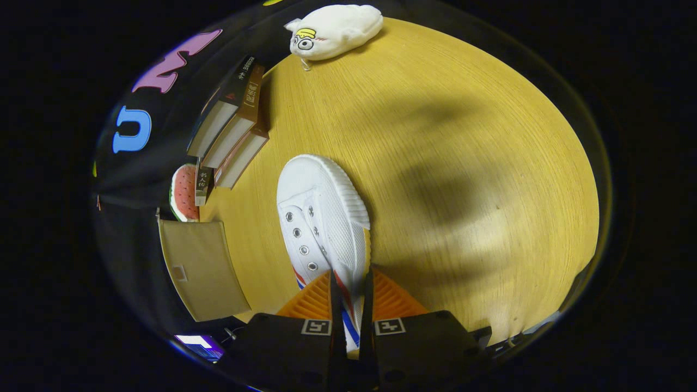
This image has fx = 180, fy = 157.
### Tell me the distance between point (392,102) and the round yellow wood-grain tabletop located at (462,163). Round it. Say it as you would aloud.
eleven centimetres

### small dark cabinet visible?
no

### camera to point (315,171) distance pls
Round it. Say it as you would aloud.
fifteen centimetres

